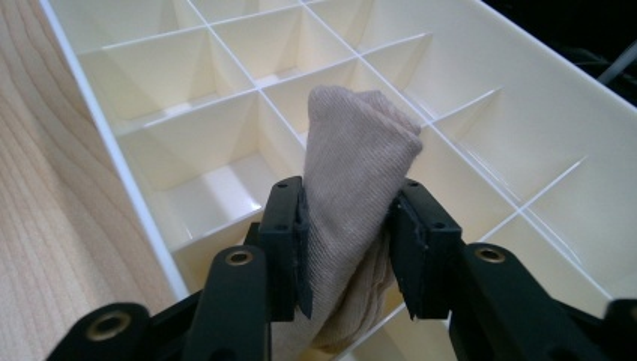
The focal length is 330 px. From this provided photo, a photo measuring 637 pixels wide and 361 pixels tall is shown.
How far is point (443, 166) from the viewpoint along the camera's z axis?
0.16 meters

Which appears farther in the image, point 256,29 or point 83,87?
point 256,29

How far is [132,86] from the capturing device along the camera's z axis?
0.18 meters

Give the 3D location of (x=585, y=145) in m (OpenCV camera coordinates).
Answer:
(0.136, -0.018, 0.165)

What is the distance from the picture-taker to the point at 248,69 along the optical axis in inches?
8.57

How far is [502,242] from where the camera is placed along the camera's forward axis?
0.500 feet

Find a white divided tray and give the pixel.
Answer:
(113,158)

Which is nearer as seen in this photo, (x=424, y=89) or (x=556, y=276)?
(x=556, y=276)

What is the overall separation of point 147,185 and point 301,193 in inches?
4.05

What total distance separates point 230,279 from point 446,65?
20.2cm

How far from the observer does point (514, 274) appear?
5.9 centimetres

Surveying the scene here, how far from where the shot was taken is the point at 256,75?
0.23 meters

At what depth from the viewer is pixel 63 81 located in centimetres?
20.6

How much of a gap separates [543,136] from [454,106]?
0.06 meters

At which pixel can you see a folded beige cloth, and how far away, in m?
(353, 196), 0.080 m

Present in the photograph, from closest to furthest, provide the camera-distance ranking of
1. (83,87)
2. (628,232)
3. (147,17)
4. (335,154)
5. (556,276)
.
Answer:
(335,154), (83,87), (556,276), (628,232), (147,17)

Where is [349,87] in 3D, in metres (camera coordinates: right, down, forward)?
(0.019, -0.056, 0.198)

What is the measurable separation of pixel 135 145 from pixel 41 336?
0.281ft

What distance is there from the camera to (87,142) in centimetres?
18.4
